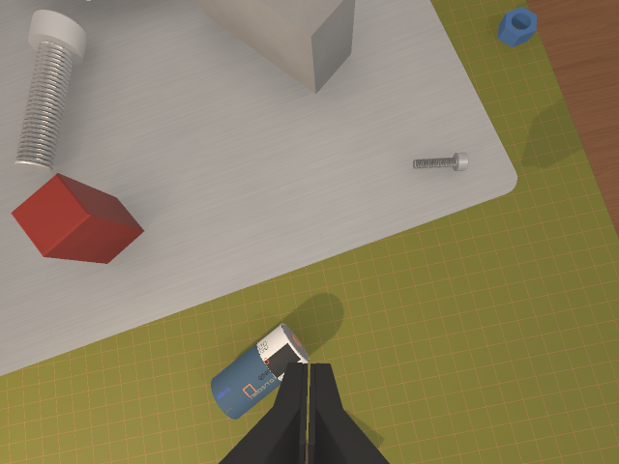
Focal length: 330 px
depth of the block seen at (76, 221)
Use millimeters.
The depth is 168 mm.
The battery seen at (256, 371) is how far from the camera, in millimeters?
173 mm or so.
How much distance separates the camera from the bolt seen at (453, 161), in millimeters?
Roughly 203 mm.
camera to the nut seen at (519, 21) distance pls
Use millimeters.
It's roughly 220 mm from the lens.
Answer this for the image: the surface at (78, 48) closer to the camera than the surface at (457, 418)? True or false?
false
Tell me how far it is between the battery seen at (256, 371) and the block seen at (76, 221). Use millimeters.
About 121 mm.
